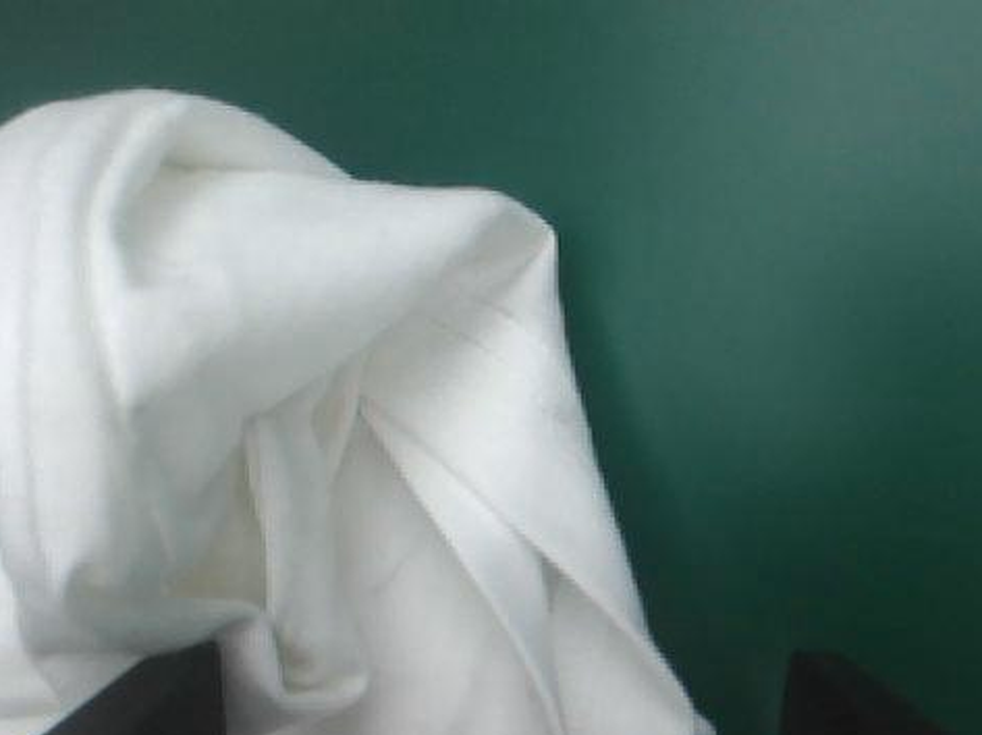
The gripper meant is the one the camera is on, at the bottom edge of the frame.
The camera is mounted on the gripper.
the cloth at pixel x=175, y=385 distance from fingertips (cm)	5
